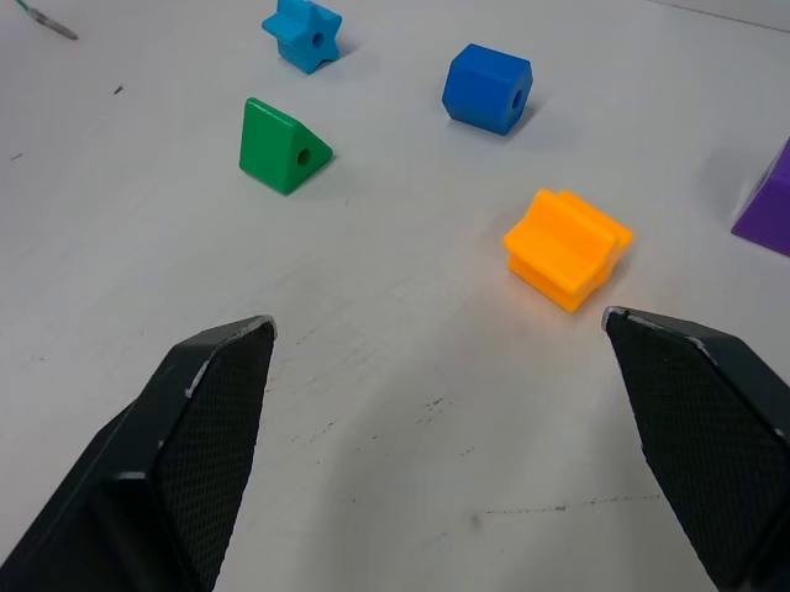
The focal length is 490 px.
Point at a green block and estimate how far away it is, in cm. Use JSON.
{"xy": [284, 153], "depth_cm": 19.0}
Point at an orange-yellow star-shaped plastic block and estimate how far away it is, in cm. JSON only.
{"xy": [565, 246], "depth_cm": 15.1}
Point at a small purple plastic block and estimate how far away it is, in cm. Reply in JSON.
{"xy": [763, 222], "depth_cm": 16.5}
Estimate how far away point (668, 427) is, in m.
0.080
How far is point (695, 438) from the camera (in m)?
0.073
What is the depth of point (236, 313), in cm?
16.8
